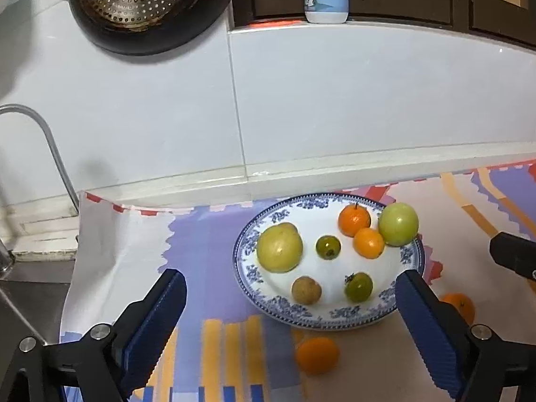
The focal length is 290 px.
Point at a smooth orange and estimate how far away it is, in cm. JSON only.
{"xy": [355, 216], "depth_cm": 33.9}
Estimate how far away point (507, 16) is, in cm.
37.2
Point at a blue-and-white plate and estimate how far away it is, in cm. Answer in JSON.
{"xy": [313, 214], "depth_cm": 39.0}
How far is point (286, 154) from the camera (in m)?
0.407
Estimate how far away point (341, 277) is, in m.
0.299
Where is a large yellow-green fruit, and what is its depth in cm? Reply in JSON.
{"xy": [279, 244], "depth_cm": 29.1}
